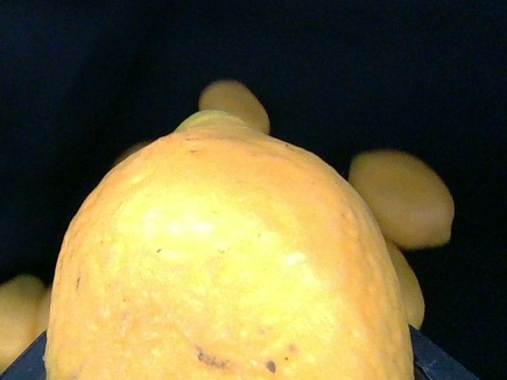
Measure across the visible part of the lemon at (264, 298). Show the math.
True size ≈ 5.4 cm
Edges: (51, 298), (401, 298)
Size in the image = 401 − 51 = 350 px
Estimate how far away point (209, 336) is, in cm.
6.0
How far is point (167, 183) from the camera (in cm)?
6.5
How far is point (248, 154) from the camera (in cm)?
6.9
